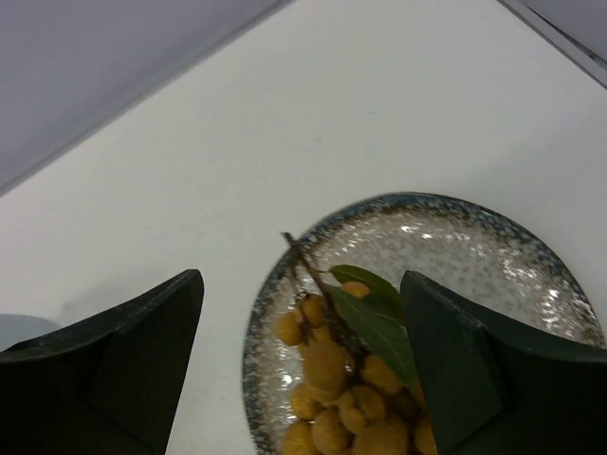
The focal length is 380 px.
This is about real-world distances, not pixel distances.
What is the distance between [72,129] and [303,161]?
402 mm

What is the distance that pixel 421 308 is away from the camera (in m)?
0.120

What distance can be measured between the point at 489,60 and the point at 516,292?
242 mm

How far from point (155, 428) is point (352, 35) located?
46.2cm

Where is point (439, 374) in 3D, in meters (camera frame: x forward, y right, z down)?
(0.105, 0.039, 0.042)

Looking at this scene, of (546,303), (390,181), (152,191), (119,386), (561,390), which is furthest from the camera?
(152,191)

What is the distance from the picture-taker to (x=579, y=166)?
311mm

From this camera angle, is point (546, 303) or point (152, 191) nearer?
point (546, 303)

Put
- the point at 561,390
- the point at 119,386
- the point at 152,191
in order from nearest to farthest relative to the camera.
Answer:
1. the point at 561,390
2. the point at 119,386
3. the point at 152,191

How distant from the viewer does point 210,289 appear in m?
0.388

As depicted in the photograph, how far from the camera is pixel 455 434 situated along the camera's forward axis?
9.4 centimetres

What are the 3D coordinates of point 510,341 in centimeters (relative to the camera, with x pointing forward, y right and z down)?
(7.5, 4.3, 2.4)

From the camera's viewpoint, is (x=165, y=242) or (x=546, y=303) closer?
(x=546, y=303)

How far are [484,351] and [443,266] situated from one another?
0.238 m

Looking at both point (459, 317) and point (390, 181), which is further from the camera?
point (390, 181)

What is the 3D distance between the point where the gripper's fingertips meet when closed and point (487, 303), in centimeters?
19.8

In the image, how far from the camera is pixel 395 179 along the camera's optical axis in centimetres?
35.9

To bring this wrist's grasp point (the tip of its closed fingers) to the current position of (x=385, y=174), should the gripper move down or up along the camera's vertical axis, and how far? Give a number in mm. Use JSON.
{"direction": "up", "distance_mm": 69}

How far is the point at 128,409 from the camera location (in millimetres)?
86

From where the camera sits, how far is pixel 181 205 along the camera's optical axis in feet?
1.451

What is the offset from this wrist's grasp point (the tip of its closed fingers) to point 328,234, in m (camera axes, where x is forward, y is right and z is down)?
(0.198, 0.025, -0.012)

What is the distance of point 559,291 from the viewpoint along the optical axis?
0.866 ft

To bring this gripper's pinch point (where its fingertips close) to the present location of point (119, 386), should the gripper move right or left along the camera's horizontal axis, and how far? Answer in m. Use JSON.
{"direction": "left", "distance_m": 0.041}

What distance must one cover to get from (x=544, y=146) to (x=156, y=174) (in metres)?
0.426

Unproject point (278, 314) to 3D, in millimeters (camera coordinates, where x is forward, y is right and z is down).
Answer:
(336, -21, 80)

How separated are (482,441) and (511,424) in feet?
0.050

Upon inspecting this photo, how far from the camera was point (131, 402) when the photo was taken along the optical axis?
0.088 m
